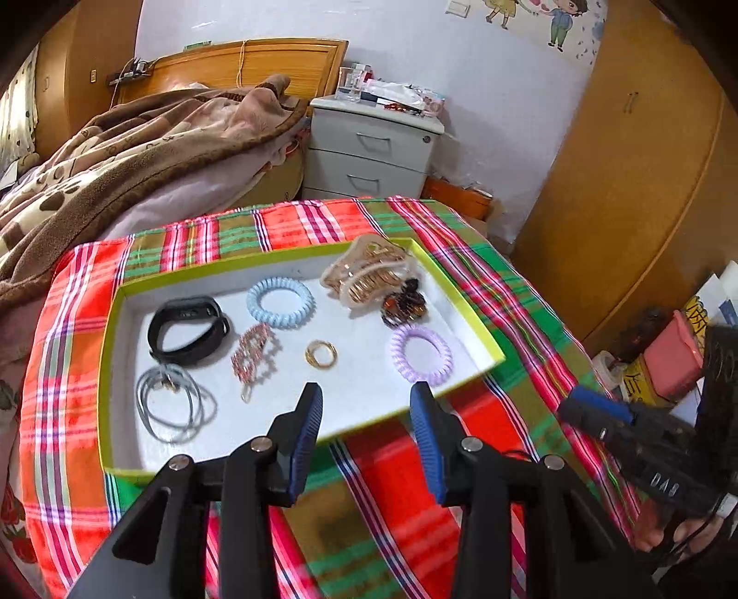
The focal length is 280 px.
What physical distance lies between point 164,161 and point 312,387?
54.7cm

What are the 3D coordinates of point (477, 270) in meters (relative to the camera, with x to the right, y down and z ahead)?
(0.134, -0.056, 0.316)

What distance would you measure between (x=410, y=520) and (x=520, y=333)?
0.21 m

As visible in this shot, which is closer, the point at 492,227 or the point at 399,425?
the point at 399,425

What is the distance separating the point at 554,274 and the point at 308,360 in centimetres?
107.6

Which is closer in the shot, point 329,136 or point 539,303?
point 539,303

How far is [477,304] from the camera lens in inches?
10.90

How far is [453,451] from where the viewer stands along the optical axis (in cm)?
7.5

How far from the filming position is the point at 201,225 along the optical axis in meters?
0.27

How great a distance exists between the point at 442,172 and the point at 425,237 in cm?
83.0

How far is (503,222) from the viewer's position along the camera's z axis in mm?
1264

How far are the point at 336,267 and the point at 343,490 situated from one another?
6.26 inches

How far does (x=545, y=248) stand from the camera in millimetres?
1005

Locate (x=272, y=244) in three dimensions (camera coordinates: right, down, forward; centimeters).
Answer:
(-9.2, -7.2, 26.7)

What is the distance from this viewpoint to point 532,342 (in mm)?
259

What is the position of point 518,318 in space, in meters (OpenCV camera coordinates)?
(0.166, 0.002, 0.275)

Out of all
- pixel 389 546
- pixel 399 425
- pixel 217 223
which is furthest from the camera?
pixel 217 223

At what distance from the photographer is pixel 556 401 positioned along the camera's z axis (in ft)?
0.70

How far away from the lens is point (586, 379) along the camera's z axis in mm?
238

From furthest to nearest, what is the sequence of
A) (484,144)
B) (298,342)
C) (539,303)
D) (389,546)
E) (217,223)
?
(484,144)
(539,303)
(217,223)
(298,342)
(389,546)

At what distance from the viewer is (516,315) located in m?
0.28

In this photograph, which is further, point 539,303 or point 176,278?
point 539,303

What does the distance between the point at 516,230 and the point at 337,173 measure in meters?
0.99
